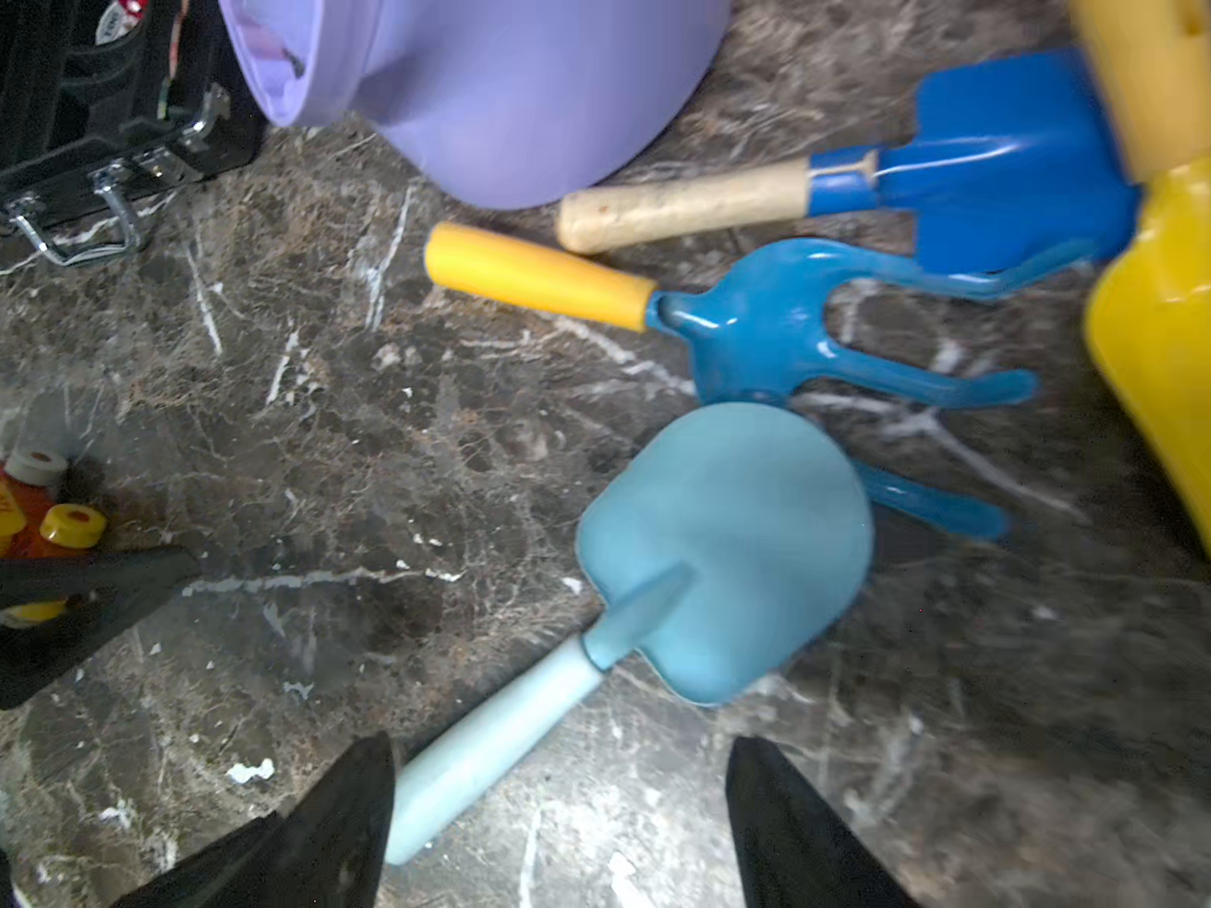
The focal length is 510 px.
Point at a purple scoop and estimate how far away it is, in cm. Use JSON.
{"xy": [518, 96], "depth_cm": 16.0}
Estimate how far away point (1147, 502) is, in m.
0.137
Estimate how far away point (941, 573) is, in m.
0.151
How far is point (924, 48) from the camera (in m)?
0.175
